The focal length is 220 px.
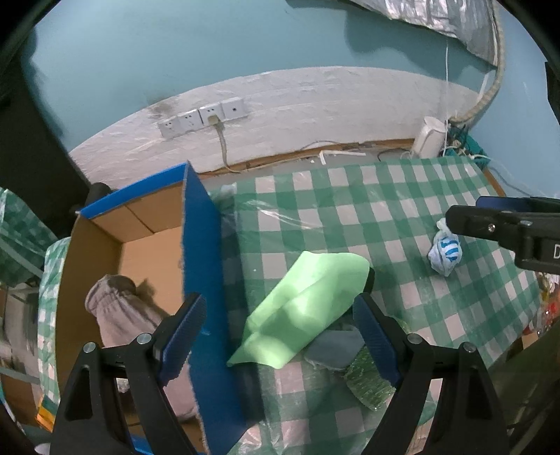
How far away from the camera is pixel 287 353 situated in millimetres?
198

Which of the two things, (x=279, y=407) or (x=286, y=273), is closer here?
(x=279, y=407)

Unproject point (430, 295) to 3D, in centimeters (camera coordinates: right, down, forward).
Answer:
(21.5, 8.5, 24.0)

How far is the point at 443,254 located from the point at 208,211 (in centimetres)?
32.6

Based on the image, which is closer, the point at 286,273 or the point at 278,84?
the point at 286,273

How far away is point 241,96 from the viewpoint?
63.6cm

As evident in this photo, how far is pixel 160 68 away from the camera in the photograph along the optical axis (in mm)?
462

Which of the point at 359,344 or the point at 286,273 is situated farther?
the point at 286,273

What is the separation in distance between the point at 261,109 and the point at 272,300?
0.715 m

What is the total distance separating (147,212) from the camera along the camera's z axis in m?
0.279

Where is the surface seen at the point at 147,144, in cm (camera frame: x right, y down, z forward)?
(-53.0, -37.2, 69.3)

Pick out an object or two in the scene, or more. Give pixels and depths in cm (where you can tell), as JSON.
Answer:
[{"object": "grey-blue cloth", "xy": [336, 347], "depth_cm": 19.1}, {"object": "cardboard box", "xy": [200, 252], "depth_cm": 20.5}, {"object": "green mesh sponge", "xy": [371, 382]}, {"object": "light green soft cloth", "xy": [308, 305], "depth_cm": 20.8}]

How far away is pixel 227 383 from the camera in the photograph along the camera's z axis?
0.563 feet

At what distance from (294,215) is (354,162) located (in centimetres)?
72.4

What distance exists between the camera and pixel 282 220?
30.5 cm

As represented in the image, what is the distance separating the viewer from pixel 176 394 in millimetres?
172

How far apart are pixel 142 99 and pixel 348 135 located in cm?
86.2

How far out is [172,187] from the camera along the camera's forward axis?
249 millimetres
